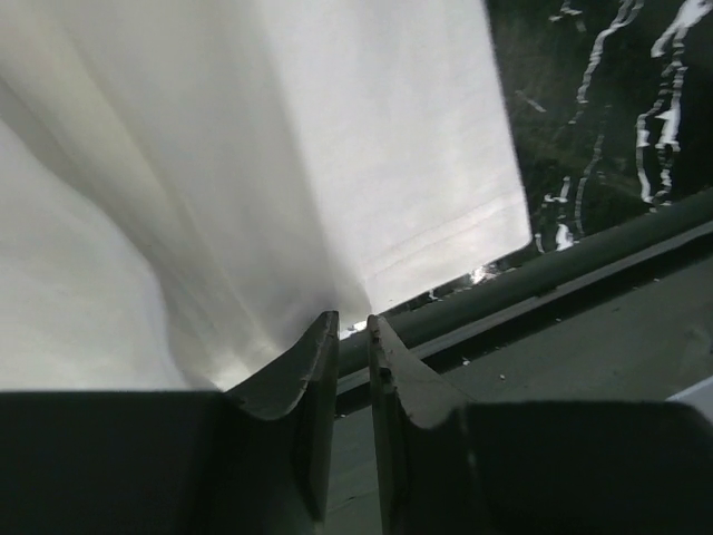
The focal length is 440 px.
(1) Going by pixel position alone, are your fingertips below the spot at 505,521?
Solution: no
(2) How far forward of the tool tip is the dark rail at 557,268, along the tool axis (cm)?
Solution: approx. 4.4 cm
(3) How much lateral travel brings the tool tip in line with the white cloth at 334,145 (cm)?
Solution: left 0.5 cm
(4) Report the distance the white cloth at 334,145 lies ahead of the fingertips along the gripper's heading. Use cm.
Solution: approx. 3.1 cm
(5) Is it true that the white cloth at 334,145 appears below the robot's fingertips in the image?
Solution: no
